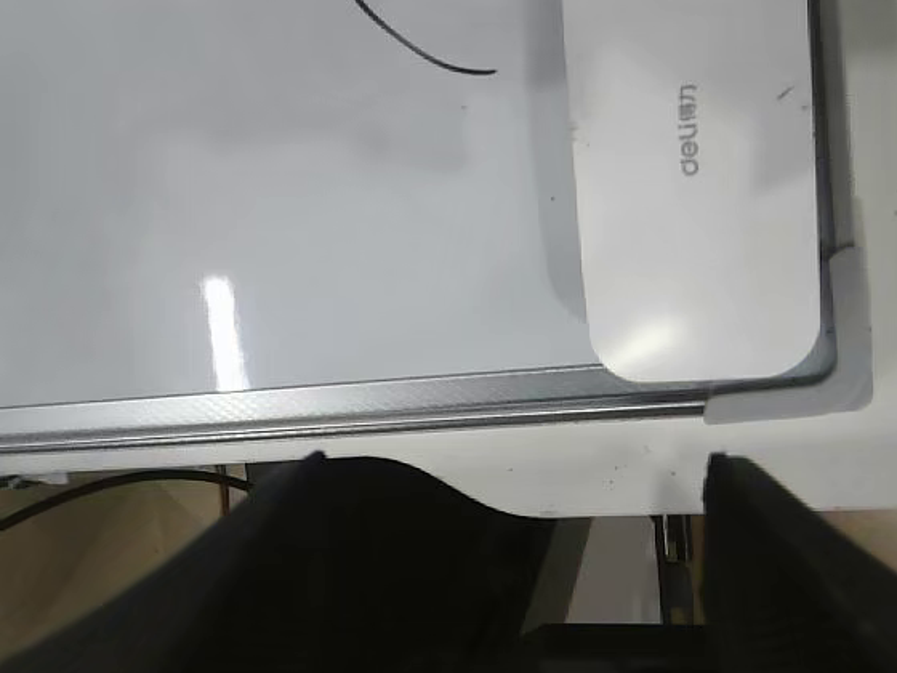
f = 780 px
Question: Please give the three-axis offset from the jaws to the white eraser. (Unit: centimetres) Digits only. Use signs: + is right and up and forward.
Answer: 5.1, 2.7, 10.0

